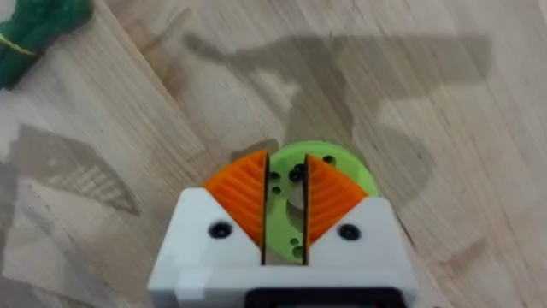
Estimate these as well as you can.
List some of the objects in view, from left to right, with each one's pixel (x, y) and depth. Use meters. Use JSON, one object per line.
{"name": "green vegetable bundle", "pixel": [33, 26], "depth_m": 0.199}
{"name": "green round disc", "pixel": [284, 225], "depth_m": 0.197}

